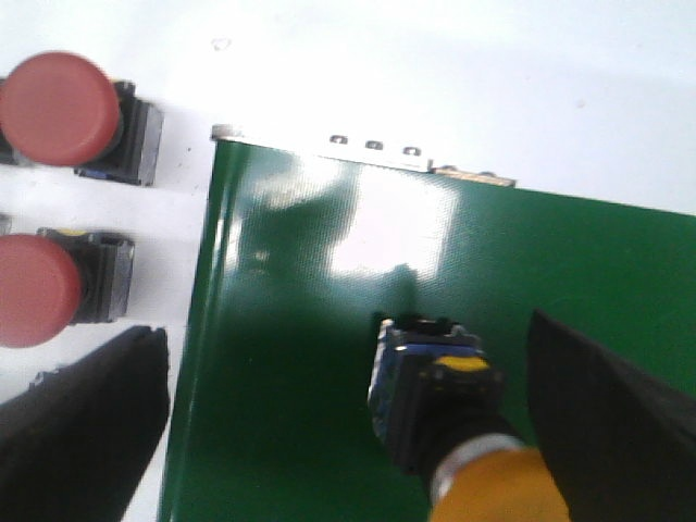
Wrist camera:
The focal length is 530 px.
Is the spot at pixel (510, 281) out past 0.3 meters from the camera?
no
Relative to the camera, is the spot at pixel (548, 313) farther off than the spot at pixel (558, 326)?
yes
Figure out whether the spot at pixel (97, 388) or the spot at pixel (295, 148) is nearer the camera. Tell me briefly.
The spot at pixel (97, 388), I think.
